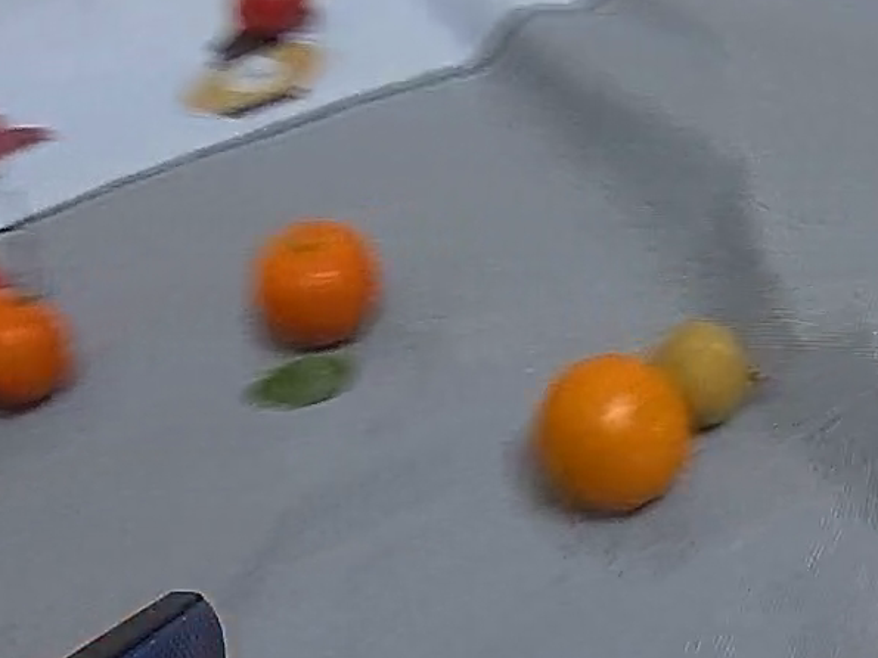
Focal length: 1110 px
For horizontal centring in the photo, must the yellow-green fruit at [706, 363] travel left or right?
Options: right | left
left

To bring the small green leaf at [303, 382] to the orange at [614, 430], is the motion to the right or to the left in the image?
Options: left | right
right

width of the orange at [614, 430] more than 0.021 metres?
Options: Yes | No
Yes

